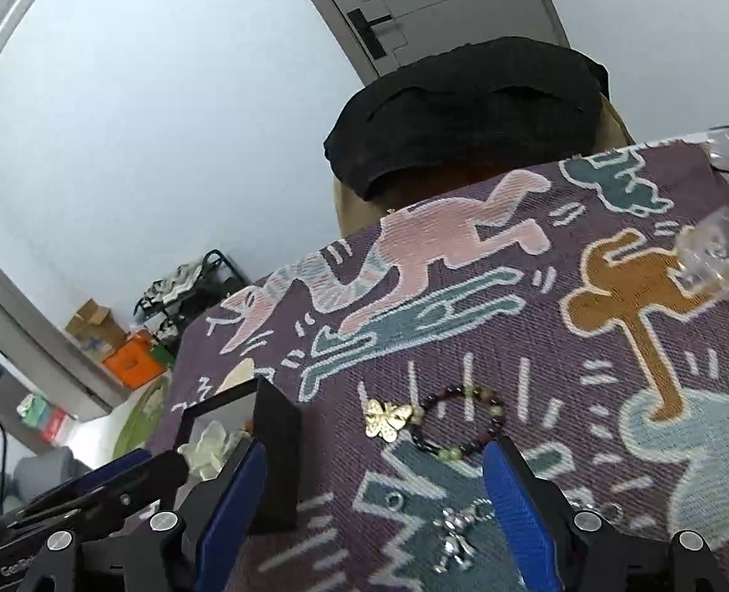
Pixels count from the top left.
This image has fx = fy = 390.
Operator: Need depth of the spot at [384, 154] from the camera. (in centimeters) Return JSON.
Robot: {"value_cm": 57.4}
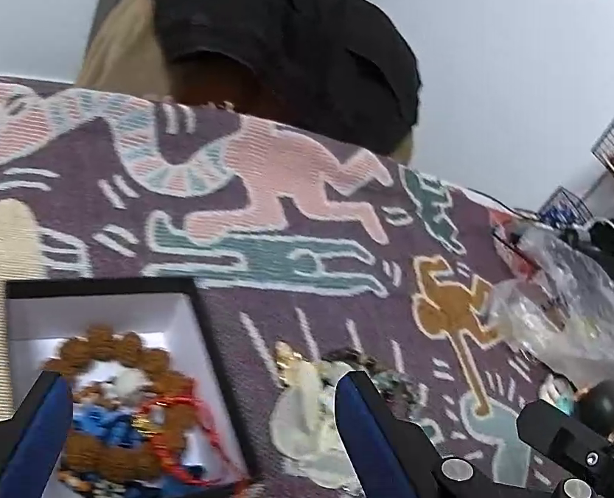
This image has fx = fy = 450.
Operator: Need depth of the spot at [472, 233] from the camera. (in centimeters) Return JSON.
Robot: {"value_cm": 60.7}
